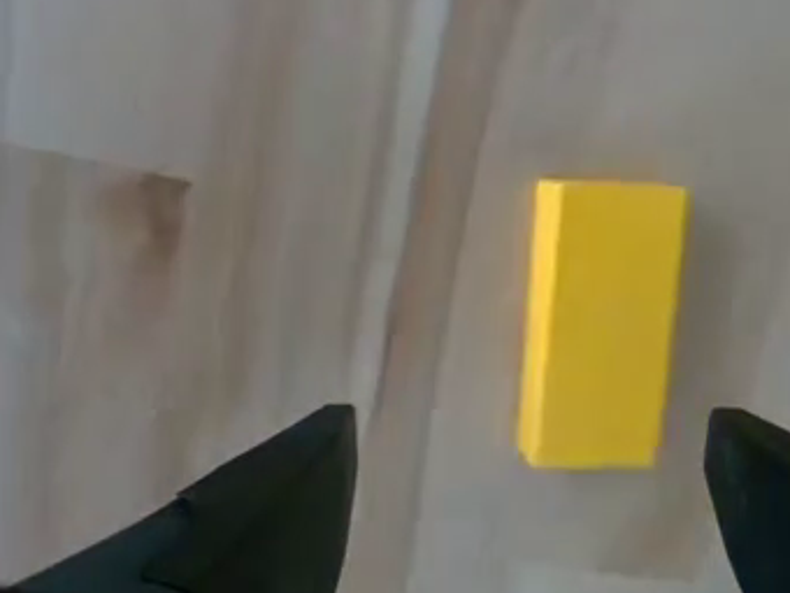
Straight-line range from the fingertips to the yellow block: five centimetres.
